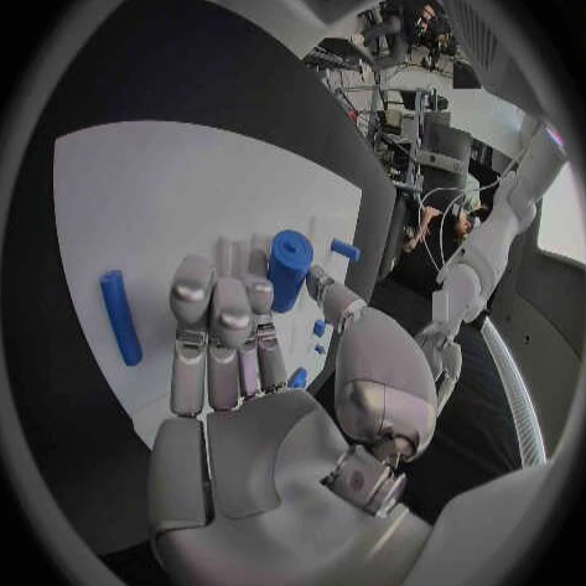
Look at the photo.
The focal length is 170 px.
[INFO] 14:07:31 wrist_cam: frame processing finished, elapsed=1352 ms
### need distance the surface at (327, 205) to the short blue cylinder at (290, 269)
~13 cm

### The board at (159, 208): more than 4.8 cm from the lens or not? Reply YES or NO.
YES

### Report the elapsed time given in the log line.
The elapsed time in the log line is 1352 ms.

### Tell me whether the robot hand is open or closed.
The hand is partly closed, with its fingers curled.

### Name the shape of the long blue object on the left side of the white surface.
A long cylinder

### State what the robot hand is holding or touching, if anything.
A blue object

